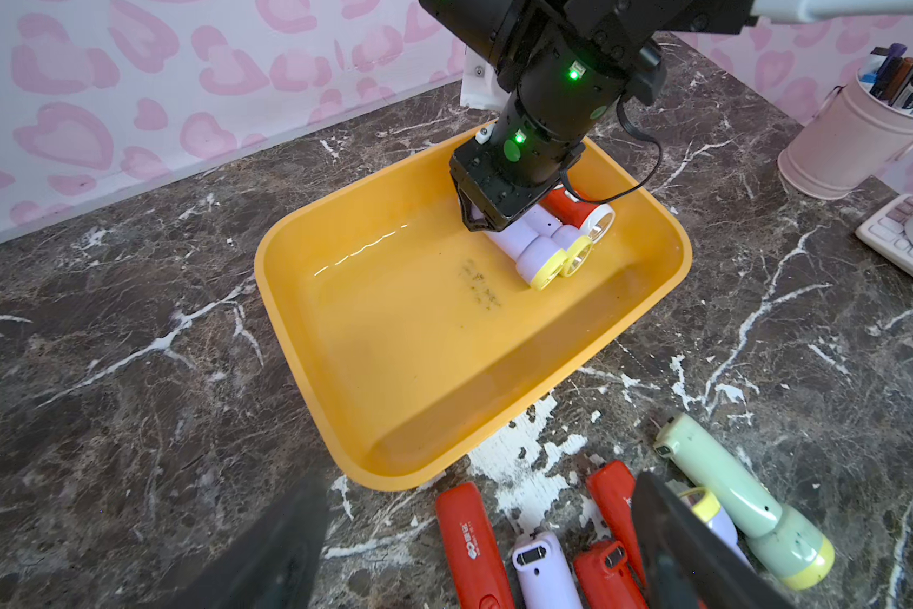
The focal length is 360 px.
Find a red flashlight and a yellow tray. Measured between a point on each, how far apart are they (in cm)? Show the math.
Red flashlight: at (469, 542), depth ≈ 25.0 cm
Yellow tray: at (422, 344), depth ≈ 35.2 cm
Offset across the image ≈ 12.1 cm
Depth offset = 35.2 − 25.0 = 10.2 cm
Distance = √(offset across the image² + depth offset²) = √(12.1² + 10.2²) = 15.8 cm
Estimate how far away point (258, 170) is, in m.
0.453
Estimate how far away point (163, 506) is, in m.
0.284
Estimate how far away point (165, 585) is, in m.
0.262
